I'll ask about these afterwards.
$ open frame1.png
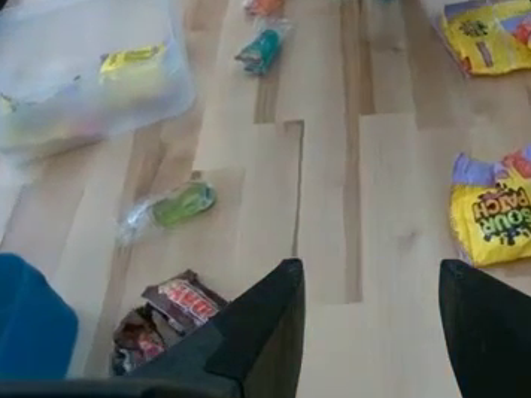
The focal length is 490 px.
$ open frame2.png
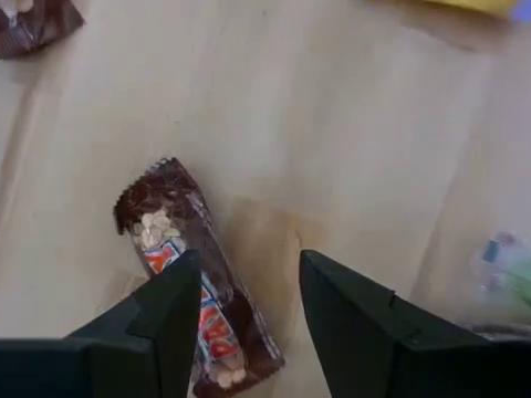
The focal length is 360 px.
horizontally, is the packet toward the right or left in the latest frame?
Left.

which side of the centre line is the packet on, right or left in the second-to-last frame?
Right.

